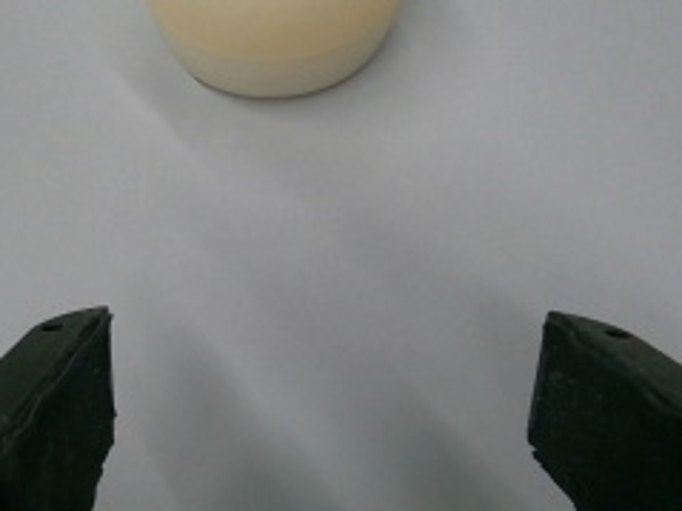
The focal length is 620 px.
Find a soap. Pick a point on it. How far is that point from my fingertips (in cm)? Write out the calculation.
Where the fingertips would meet: at (310, 335), depth ≈ 11.2 cm
Soap: at (272, 24), depth ≈ 13.6 cm
Ahead = object depth - fingertip depth = 13.6 - 11.2 = 2.4 cm
Right of the fingertips ≈ -0.6 cm
Down from the fingertips ≈ -6.7 cm
Straight-line distance = √(ahead² + right² + down²) = √(2.4² + (-0.6)² + (-6.7)²) = 7.1 cm
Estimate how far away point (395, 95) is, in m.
0.16
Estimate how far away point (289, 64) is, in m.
0.14
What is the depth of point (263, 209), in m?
0.15
